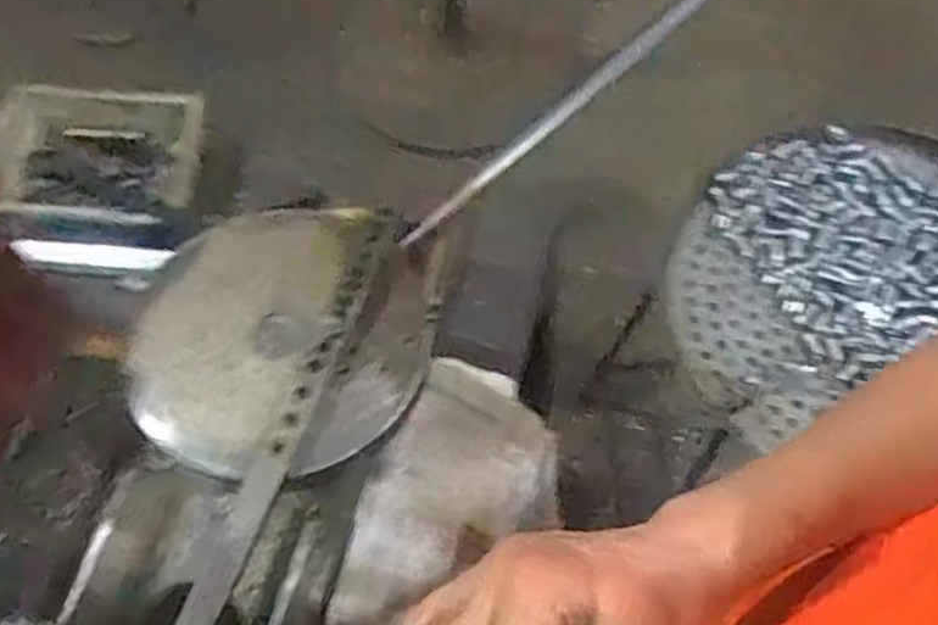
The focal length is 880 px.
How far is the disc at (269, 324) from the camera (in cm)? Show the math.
Endpoints: (127, 342), (435, 342)
Real span ≈ 19.3 cm
Apparent span = 435 − 127 = 308 px
Distance from the camera = focal length × real span / apparent span = 880 × 19.3 / 308 = 55.1 cm
